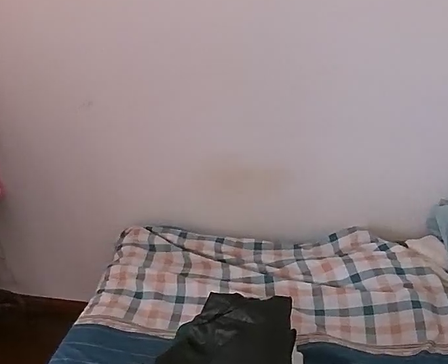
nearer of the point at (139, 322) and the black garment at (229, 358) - The black garment at (229, 358)
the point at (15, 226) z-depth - 1.9 metres
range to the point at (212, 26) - 1.3 metres
